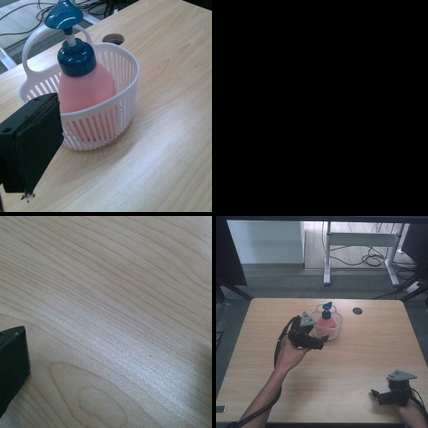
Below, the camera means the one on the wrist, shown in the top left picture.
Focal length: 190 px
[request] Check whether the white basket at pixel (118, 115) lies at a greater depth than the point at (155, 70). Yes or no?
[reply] no
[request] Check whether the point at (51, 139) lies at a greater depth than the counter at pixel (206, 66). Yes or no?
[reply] no
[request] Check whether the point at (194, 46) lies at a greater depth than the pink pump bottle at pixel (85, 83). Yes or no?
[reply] yes
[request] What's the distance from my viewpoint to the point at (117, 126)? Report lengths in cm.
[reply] Maybe 24.6 cm.
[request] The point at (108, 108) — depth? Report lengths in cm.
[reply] 20.7 cm.
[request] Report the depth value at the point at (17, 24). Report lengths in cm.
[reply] Depth: 180.6 cm.
